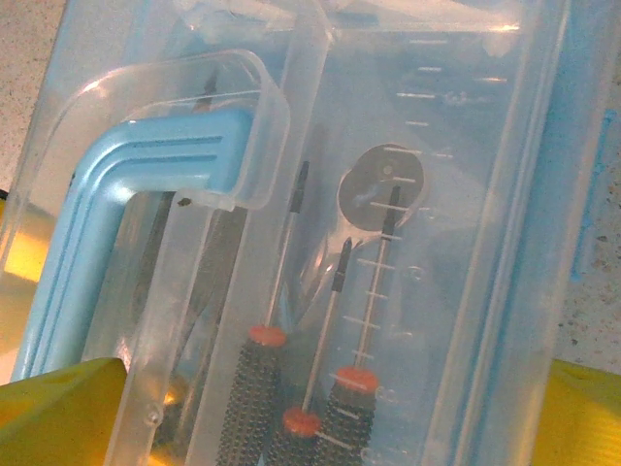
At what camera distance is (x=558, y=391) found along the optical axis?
2.99 inches

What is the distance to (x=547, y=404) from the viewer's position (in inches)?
3.13

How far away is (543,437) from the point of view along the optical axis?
3.18 inches

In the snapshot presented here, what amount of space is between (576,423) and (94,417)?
0.10 meters

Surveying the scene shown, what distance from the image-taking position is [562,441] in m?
0.07

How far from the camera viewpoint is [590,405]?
6.7 cm

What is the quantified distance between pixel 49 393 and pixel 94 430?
0.01 meters

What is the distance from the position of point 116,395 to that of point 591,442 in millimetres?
99

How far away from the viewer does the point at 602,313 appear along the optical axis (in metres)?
0.15

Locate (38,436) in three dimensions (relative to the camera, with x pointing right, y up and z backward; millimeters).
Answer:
(-48, -35, -66)

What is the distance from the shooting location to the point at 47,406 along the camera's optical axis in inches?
2.67

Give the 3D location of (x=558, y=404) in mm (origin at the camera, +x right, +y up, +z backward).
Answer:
(50, -34, -76)

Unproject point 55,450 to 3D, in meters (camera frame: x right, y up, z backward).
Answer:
(-0.047, -0.040, -0.070)

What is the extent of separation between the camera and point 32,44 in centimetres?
32.6

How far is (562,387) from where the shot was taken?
7.5cm
